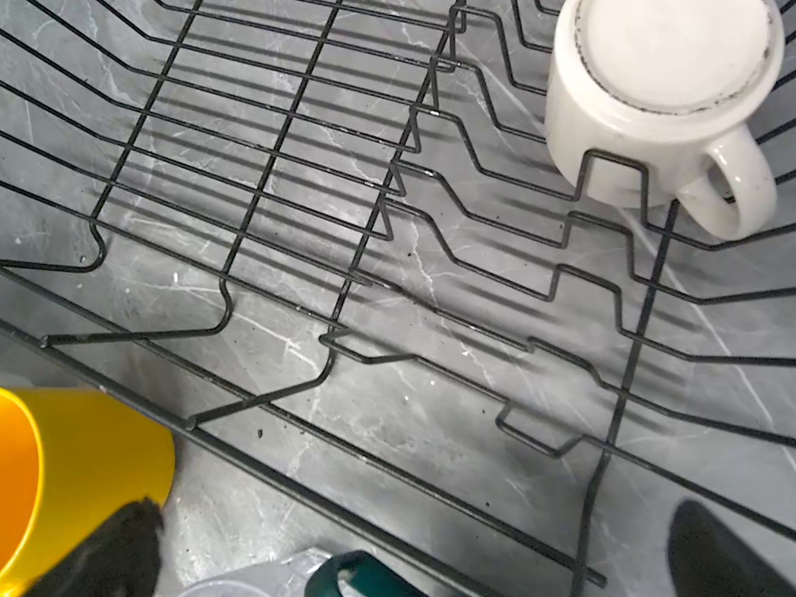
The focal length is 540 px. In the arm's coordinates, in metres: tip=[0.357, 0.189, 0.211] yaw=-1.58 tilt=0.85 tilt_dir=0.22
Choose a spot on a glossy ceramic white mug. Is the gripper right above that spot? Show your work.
Glossy ceramic white mug: at (671, 33)
Where the gripper would land: (499, 467)
Error right in the image ≈ 0.084 m
Error up in the image ≈ 0.147 m
Image right, in the arm's axes = (cos(yaw), sin(yaw)) = (cos(-1.58), sin(-1.58)) = (-0.009, -1.000)
Image up, in the arm's axes = (-sin(yaw), cos(yaw)) = (1.000, -0.009)
Move = error right * image right + error up * image up = 0.084 * (-0.009, -1.000) + 0.147 * (1.000, -0.009) = (0.146, -0.085) m
Goal = tip + move = (0.357, 0.189) + (0.146, -0.085) = (0.503, 0.104) m
Length of the move = sqrt(0.146^2 + (-0.085)^2) = 0.169 m
Lined up (within 0.02 m)? 0.169 >= 0.02, so no
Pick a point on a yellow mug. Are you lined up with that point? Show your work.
Yellow mug: at (21, 463)
Where the gripper would land: (499, 467)
Error right in the image ≈ -0.248 m
Error up in the image ≈ 0.004 m
Image right, in the arm's axes = (cos(yaw), sin(yaw)) = (cos(-1.58), sin(-1.58)) = (-0.009, -1.000)
Image up, in the arm's axes = (-sin(yaw), cos(yaw)) = (1.000, -0.009)
Move = error right * image right + error up * image up = -0.248 * (-0.009, -1.000) + 0.004 * (1.000, -0.009) = (0.006, 0.248) m
Goal = tip + move = (0.357, 0.189) + (0.006, 0.248) = (0.363, 0.437) m
Length of the move = sqrt(0.006^2 + 0.248^2) = 0.248 m
Lined up (within 0.02 m)? 0.248 >= 0.02, so no
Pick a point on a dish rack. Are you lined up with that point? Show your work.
Dish rack: at (213, 110)
Where the gripper would land: (499, 467)
Error right in the image ≈ -0.183 m
Error up in the image ≈ 0.218 m
Image right, in the arm's axes = (cos(yaw), sin(yaw)) = (cos(-1.58), sin(-1.58)) = (-0.009, -1.000)
Image up, in the arm's axes = (-sin(yaw), cos(yaw)) = (1.000, -0.009)
Move = error right * image right + error up * image up = -0.183 * (-0.009, -1.000) + 0.218 * (1.000, -0.009) = (0.220, 0.181) m
Goal = tip + move = (0.357, 0.189) + (0.220, 0.181) = (0.577, 0.370) m
Length of the move = sqrt(0.220^2 + 0.181^2) = 0.285 m
Lined up (within 0.02 m)? 0.285 >= 0.02, so no
